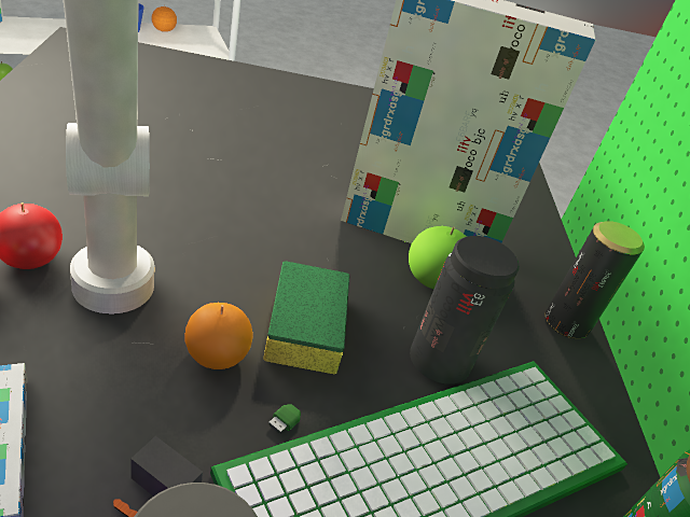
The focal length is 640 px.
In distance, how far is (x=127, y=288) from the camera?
0.61 meters

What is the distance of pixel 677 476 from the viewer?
18.27 inches

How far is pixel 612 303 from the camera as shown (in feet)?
3.56

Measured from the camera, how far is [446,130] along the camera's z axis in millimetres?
725

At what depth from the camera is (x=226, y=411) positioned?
0.57m

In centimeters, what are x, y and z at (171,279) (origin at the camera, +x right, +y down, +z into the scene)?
(-18.8, 2.3, 68.5)

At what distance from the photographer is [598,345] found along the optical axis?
748 millimetres

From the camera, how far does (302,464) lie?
53.0 centimetres

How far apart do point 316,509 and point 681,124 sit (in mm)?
818

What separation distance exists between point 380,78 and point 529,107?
6.37 inches

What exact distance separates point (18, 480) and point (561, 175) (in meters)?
2.65

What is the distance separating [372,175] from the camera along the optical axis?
781 mm

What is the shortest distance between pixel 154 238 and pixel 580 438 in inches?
19.43

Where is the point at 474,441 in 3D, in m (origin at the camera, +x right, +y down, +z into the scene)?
(0.116, 0.164, 0.584)

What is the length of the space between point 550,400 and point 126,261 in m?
0.44

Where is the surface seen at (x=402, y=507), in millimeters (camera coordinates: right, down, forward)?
(46, 200, 517)

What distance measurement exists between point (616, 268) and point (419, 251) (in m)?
0.20

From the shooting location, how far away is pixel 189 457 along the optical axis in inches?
20.80
